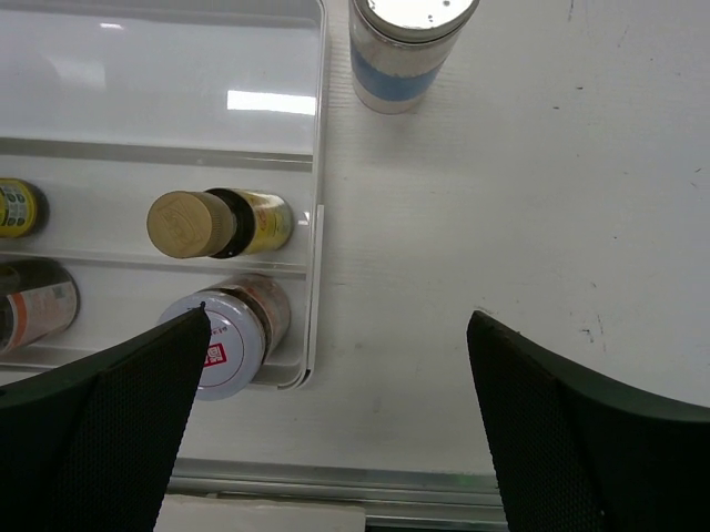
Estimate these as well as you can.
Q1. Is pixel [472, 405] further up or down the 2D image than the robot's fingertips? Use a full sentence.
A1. In the 2D image, pixel [472, 405] appears further down.

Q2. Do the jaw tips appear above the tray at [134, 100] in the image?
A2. No.

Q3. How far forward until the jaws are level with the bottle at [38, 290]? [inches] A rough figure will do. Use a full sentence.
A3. The approach depth from the fingertips to the bottle at [38, 290] is about 4 inches.

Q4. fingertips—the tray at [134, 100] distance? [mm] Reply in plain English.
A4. Straight-line range from the fingertips to the tray at [134, 100]: 271 millimeters.

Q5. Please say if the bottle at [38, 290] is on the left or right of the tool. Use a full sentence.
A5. In the photo, the bottle at [38, 290] is found to the left of the gripper.

